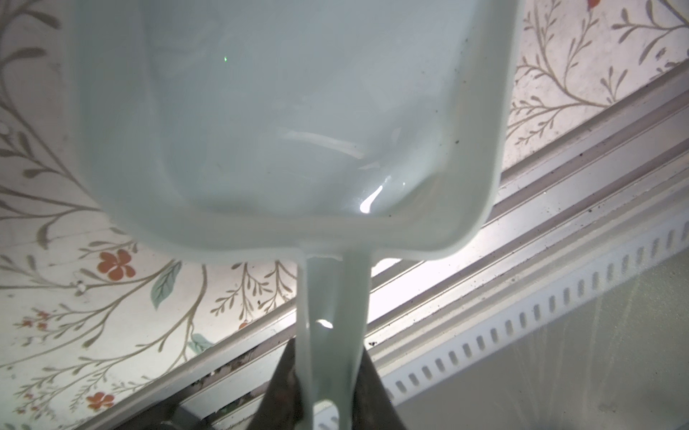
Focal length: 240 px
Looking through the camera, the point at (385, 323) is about 158 millimetres away.
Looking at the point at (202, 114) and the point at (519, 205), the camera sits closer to the point at (202, 114).
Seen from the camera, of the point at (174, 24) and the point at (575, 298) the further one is the point at (575, 298).
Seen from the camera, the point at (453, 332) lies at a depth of 168 millimetres.
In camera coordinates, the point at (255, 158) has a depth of 95 millimetres.
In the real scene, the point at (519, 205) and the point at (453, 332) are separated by 90 millimetres, point to point.
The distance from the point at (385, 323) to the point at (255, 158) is 127 millimetres.
